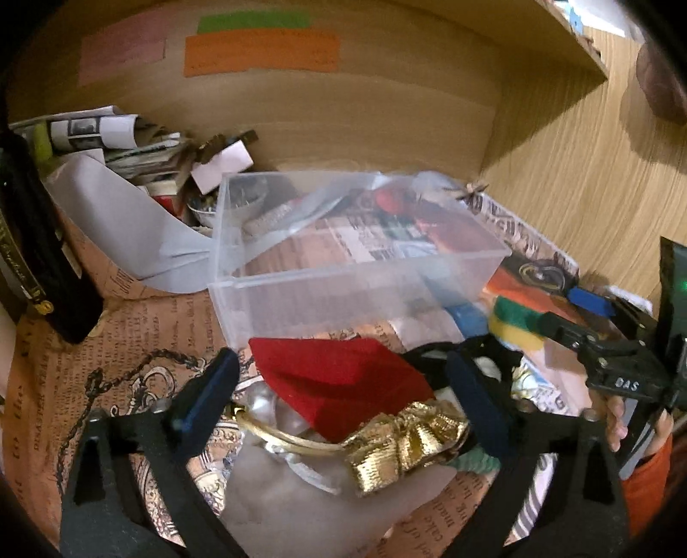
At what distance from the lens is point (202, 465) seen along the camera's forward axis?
11.5 cm

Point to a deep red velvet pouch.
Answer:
[344, 386]

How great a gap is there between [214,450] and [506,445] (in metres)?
0.16

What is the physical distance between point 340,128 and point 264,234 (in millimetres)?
198

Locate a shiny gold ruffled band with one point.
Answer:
[404,442]

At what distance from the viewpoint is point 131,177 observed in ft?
0.61

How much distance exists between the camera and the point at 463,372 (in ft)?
0.29

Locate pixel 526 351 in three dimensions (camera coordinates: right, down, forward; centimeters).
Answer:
(17.8, 7.2, 20.4)

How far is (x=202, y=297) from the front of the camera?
22.1cm

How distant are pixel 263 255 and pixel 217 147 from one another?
0.14m

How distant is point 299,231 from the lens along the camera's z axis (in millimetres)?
311

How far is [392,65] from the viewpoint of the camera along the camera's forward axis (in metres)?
0.29

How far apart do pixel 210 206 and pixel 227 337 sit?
0.18 m

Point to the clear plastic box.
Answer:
[344,275]

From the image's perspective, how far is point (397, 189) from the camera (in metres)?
0.33

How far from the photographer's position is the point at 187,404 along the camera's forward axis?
0.07 metres

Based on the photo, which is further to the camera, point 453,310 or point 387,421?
point 453,310

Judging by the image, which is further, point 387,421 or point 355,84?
point 355,84

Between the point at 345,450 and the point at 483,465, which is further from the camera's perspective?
the point at 483,465

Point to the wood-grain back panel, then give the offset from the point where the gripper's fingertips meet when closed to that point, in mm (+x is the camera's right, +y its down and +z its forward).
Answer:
(344, 120), offset (1, -264, 207)

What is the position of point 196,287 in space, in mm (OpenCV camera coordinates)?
(-137, 10, 219)

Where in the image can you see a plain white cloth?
(301, 507)
